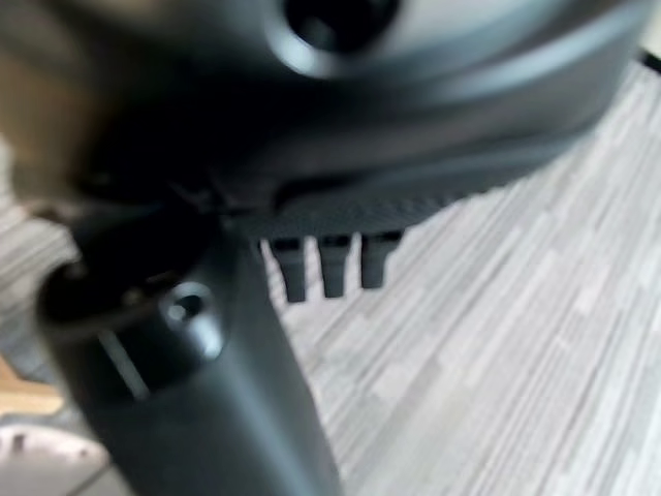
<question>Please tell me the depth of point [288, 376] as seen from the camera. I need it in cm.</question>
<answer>The range from the camera to point [288, 376] is 7.6 centimetres.</answer>
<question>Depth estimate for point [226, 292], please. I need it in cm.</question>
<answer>The distance from the camera to point [226, 292] is 6.1 centimetres.</answer>
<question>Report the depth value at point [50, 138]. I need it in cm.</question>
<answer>Point [50, 138] sits 4.9 centimetres from the camera.</answer>
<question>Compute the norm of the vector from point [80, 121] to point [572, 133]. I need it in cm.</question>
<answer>Point [80, 121] and point [572, 133] are 8.1 centimetres apart.</answer>
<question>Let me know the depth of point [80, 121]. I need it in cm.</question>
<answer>The camera is separated from point [80, 121] by 4.7 centimetres.</answer>
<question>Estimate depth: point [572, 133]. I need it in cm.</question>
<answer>The depth at point [572, 133] is 5.5 centimetres.</answer>
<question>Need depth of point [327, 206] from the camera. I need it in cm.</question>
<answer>The depth at point [327, 206] is 6.4 centimetres.</answer>
